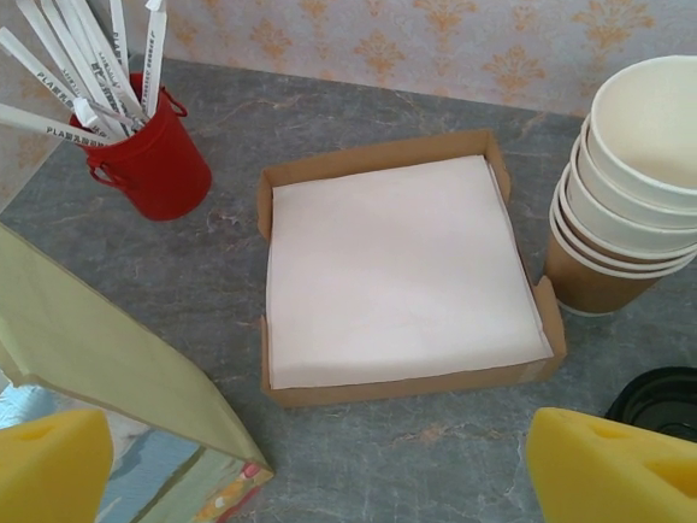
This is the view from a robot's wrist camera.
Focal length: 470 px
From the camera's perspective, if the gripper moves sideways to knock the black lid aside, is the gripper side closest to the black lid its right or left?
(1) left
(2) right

(2) right

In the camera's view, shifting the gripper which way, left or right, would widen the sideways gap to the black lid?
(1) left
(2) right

(1) left

